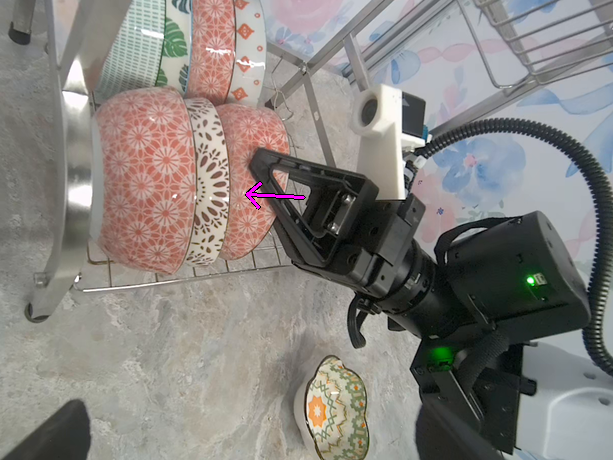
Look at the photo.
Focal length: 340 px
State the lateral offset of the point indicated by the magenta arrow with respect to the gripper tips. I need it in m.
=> Approximately 0.004 m to the left.
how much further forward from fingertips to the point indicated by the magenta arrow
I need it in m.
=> 0.145 m.
